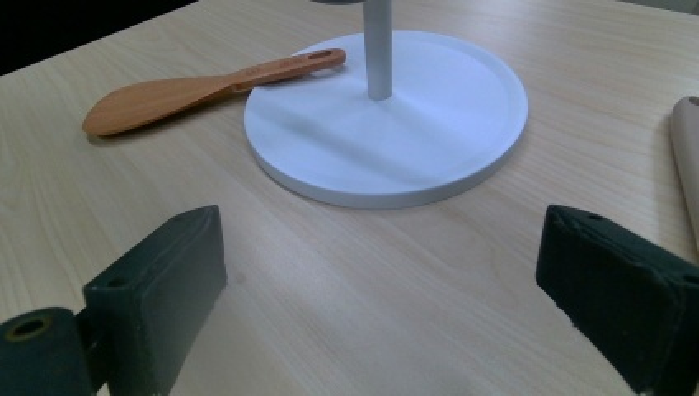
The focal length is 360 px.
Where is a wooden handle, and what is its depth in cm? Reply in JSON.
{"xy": [294, 66], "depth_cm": 29.1}
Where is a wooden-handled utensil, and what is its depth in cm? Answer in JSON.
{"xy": [149, 101], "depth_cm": 29.9}
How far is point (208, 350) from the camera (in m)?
0.166
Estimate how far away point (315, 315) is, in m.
0.172
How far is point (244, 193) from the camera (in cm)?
23.1
